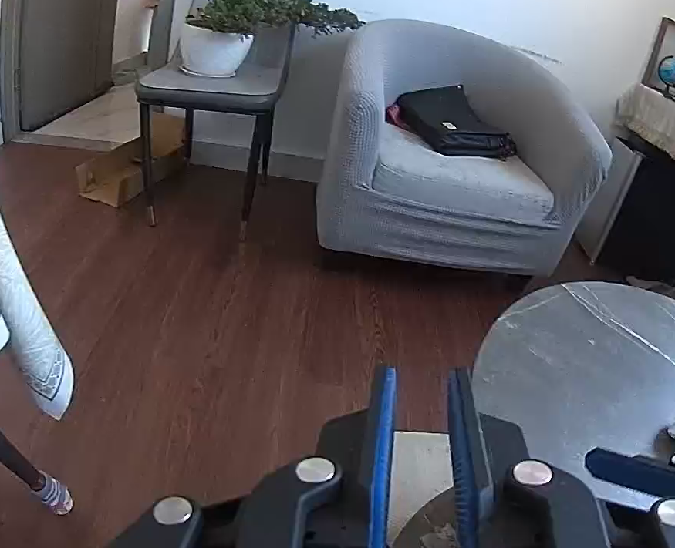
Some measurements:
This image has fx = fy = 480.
How far away from the viewer does the surface at <353, 432> sit, in feet? -> ~0.3 feet
Would you say the surface at <133, 257> lies more than 7 feet from where the camera is? Return a boolean. -> false
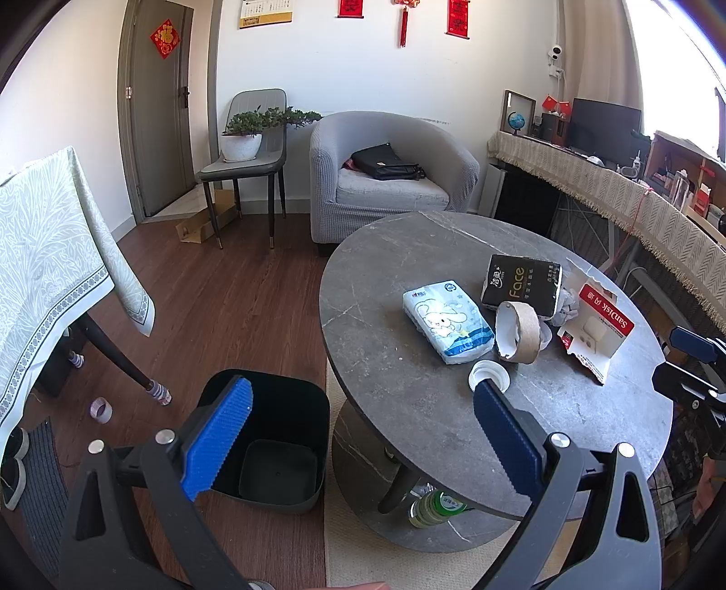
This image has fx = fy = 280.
How far away from the viewer does the surface at <273, 416> sit, in feet? -> ~1.8 feet
Would you say the surface at <221, 237> lies more than 3 feet from where the camera is? Return a boolean. -> true
